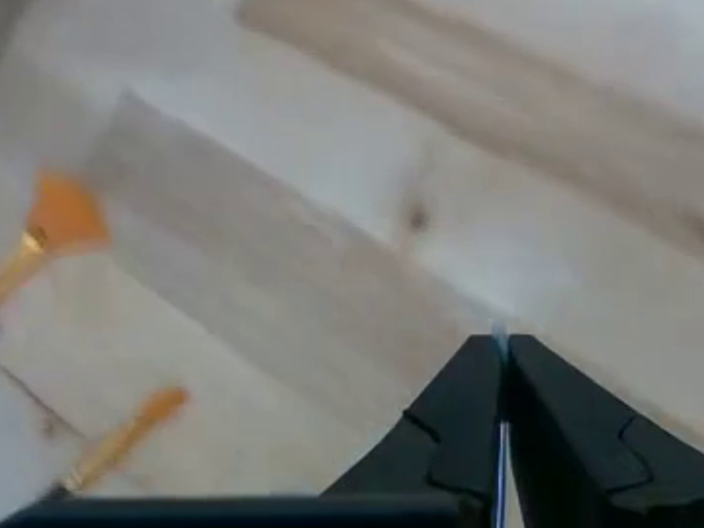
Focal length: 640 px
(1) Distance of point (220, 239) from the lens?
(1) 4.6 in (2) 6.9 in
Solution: 2
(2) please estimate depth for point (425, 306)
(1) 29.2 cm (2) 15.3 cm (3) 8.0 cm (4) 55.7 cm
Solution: 2
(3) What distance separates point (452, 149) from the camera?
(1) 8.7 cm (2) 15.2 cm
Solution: 2
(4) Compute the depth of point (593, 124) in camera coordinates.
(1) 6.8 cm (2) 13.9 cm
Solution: 2
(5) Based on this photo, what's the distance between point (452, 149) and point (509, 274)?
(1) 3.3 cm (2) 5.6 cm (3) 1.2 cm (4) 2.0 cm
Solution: 1
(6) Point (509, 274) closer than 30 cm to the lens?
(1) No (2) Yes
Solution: 2
